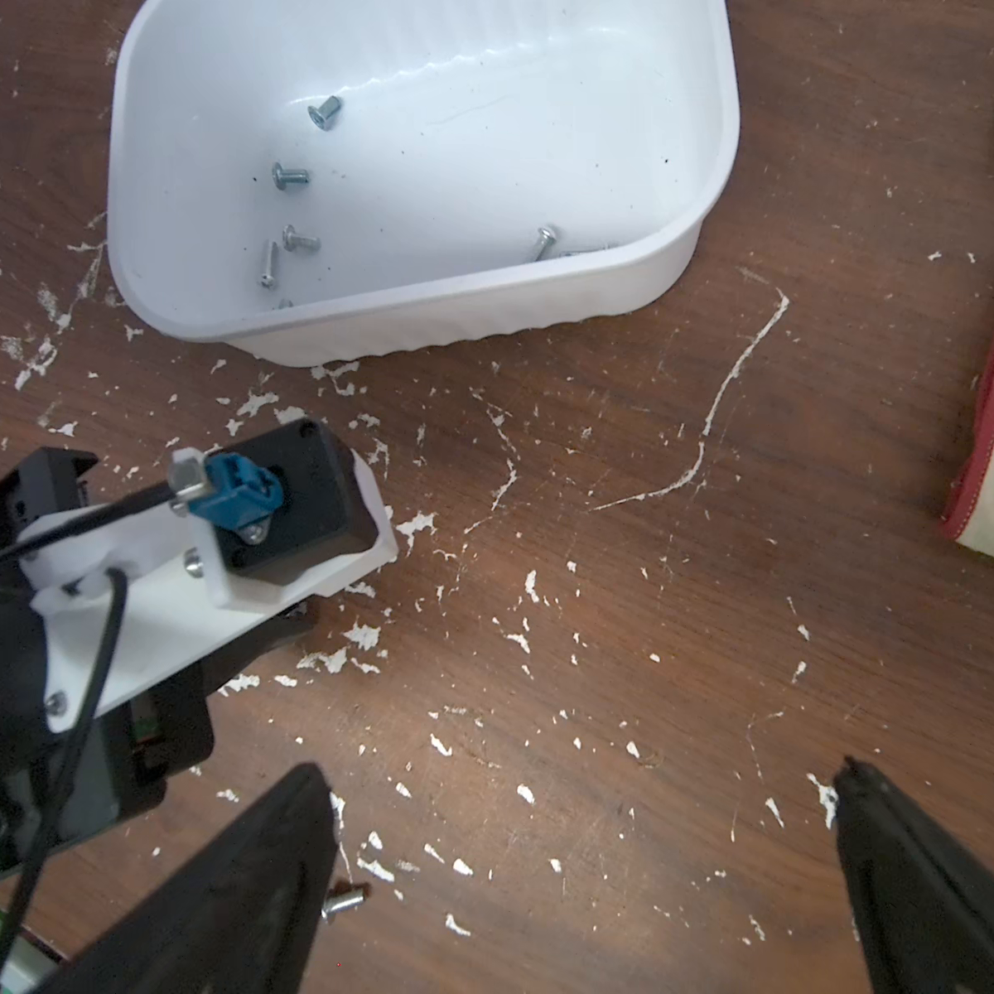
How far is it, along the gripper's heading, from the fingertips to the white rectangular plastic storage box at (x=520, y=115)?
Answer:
Approximately 25.4 centimetres.
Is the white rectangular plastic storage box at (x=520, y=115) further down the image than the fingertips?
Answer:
No.
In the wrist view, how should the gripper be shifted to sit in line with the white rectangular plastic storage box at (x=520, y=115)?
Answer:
Left 3.0 centimetres; up 11.6 centimetres.
